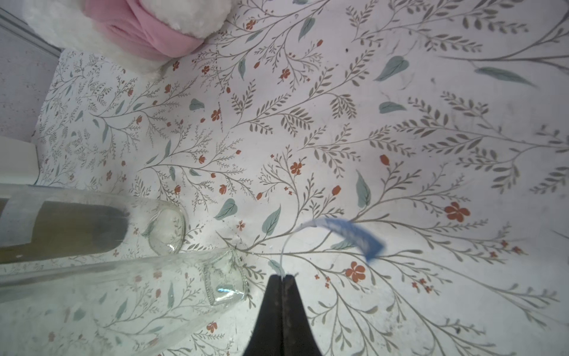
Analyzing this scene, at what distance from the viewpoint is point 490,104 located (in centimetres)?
16.4

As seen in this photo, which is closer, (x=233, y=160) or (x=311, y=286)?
(x=311, y=286)

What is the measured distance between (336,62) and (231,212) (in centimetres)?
20.2

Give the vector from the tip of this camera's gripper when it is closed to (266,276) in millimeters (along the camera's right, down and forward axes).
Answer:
(-16, 48, 110)

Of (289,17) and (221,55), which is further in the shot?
(221,55)

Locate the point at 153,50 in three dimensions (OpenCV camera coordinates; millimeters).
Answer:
(-188, -168, 291)

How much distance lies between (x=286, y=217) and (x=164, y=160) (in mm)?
216

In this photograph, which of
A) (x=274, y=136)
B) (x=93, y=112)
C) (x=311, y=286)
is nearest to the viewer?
(x=311, y=286)

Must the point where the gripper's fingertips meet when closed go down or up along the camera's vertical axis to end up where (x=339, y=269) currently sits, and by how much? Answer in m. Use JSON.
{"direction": "down", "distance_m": 0.030}

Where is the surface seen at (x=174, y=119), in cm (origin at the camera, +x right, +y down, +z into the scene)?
(-17.0, -8.0, 31.5)

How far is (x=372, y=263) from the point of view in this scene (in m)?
0.172

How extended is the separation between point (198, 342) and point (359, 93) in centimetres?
30.7

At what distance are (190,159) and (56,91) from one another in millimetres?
553

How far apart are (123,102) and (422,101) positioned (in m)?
0.485

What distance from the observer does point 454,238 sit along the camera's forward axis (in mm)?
155

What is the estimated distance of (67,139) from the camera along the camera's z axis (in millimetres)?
443

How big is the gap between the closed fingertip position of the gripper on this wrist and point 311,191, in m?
0.119

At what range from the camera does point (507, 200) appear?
148 millimetres

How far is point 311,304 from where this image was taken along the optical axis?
0.184 metres

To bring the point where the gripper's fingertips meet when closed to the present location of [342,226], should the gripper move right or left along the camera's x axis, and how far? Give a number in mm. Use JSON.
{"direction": "right", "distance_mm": 56}

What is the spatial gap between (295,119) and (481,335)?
0.738ft

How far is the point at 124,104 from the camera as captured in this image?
382mm

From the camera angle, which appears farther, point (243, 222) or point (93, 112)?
point (93, 112)

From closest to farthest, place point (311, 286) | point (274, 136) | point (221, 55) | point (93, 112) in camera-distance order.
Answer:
point (311, 286) < point (274, 136) < point (221, 55) < point (93, 112)

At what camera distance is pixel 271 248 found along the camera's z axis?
210 mm

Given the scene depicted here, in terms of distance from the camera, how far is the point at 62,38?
295mm

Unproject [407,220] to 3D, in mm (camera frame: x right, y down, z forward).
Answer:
(107, 37, 169)
